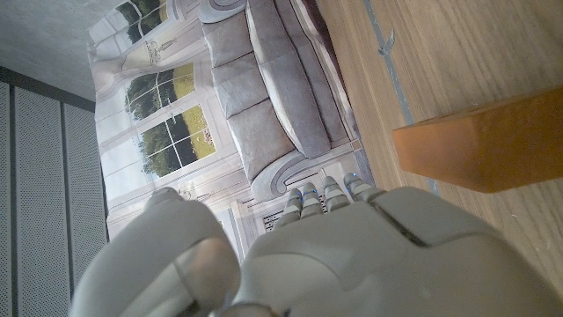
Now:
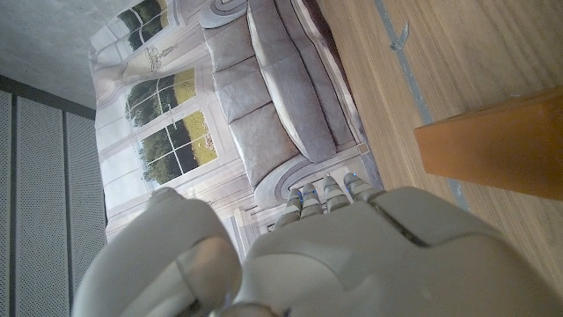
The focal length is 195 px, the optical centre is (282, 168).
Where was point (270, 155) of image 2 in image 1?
[267, 150]
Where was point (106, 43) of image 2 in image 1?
[105, 35]
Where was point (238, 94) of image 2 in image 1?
[236, 90]
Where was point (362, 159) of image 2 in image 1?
[355, 156]
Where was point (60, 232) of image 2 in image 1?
[60, 222]
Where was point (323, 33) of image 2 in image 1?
[320, 31]
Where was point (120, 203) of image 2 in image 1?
[121, 195]
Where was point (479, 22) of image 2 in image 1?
[448, 37]
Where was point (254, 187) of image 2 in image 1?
[251, 181]
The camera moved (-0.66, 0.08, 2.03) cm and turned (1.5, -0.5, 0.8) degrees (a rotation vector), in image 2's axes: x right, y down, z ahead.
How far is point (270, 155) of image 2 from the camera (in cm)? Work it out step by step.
Match in image 1: (267, 150)
Lens distortion: small
Corrected for the turn = (267, 150) rotated by (-1.5, 0.5, -0.8) degrees = (269, 155)
Shift in x = 269 - 270 = -1 px, too small to triangulate
Depth ≈ 56.0 cm
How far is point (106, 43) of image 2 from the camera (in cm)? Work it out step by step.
Match in image 1: (105, 35)
Lens distortion: small, but non-square pixels can throw off triangulation
Depth ≈ 77.2 cm
